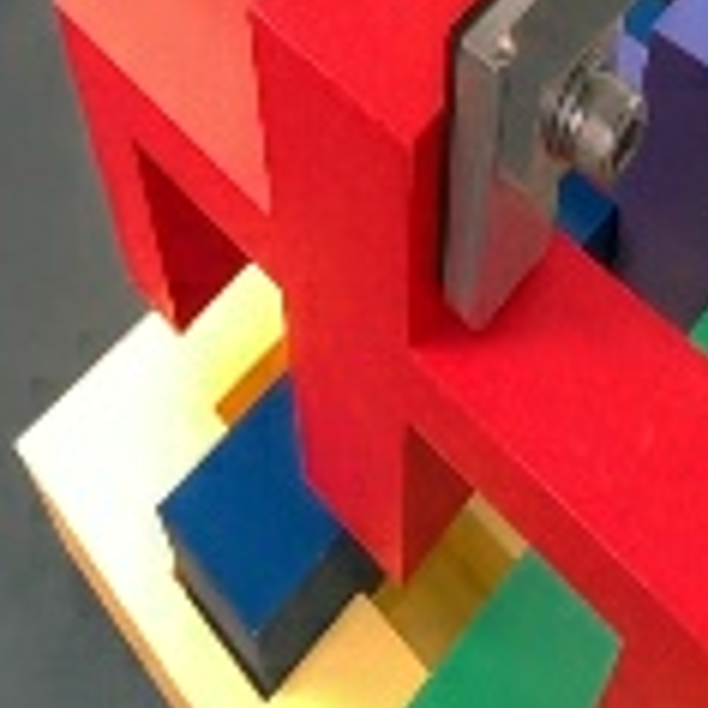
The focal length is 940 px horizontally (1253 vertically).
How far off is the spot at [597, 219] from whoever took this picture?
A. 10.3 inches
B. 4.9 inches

A

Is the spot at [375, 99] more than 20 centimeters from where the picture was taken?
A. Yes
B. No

B

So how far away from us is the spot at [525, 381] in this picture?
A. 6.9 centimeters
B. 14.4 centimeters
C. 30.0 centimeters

B

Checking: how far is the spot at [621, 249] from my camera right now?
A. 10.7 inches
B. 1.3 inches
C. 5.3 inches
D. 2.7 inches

A

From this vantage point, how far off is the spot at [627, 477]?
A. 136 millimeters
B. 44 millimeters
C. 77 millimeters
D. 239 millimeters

A

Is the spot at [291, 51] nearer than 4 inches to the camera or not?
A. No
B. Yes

A

